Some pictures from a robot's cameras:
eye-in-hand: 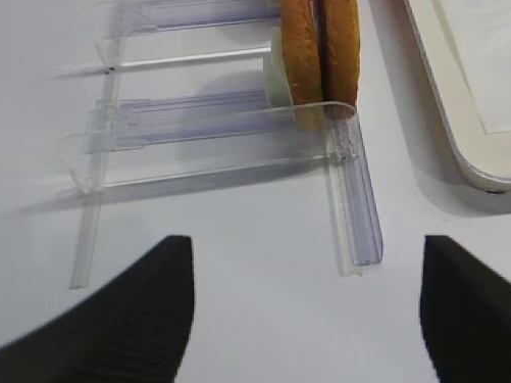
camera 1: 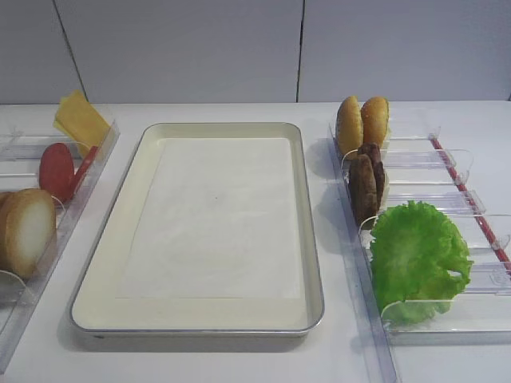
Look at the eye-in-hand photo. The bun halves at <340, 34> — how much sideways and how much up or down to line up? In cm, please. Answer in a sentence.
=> You'd go 1.9cm to the right and 3.3cm up.
